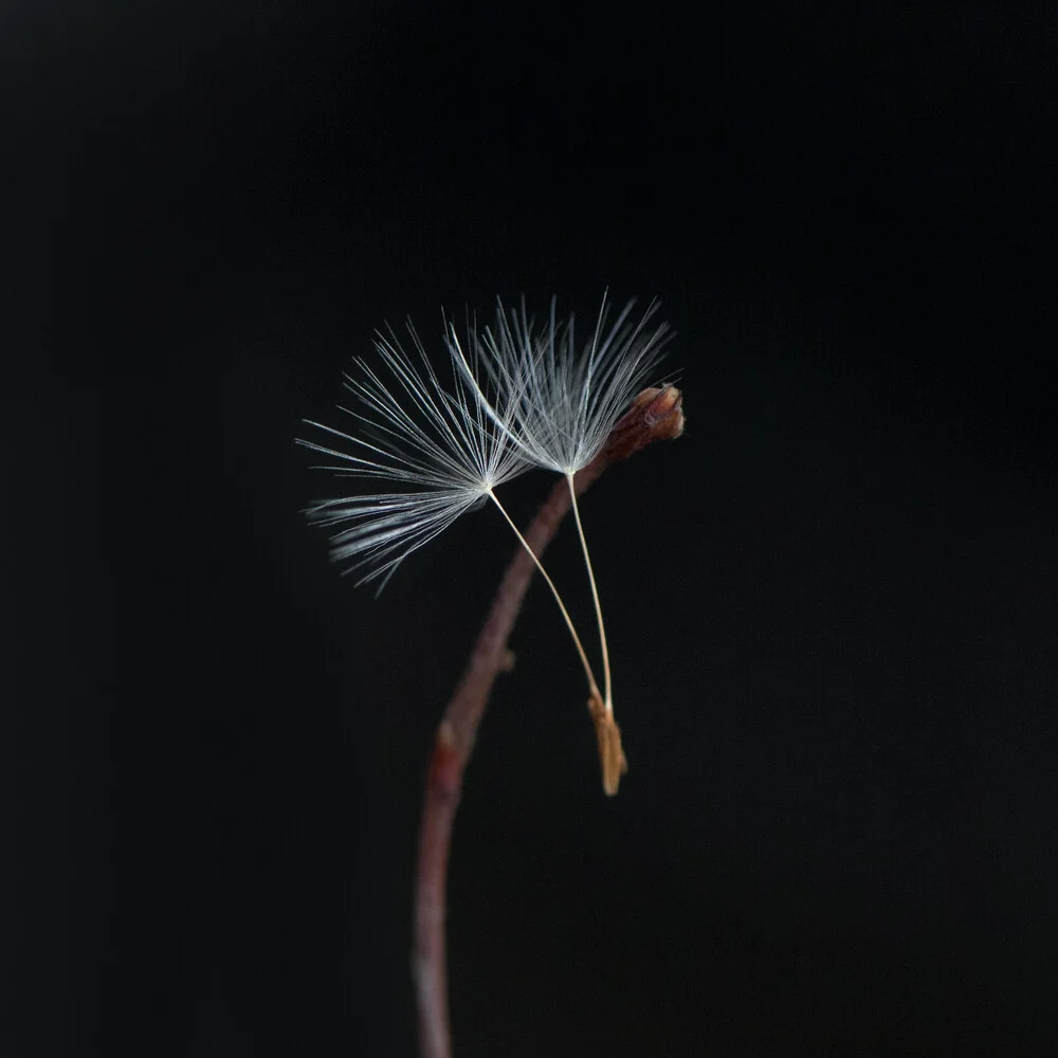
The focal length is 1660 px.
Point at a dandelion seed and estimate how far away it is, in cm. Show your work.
Location: (572, 426)
Endpoints: (551, 304), (610, 790)
Size in the image = √((610 − 551)² + (790 − 304)²) = 490 px
Real size ≈ 1.9 cm
Depth = focal length × real size ÷ size in the image = 1660 × 1.9 ÷ 490 = 6.4 cm
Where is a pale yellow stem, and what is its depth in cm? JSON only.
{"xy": [596, 601], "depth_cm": 5.6}
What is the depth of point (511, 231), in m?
0.078
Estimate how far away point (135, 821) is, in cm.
8.4
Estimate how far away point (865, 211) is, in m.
0.075
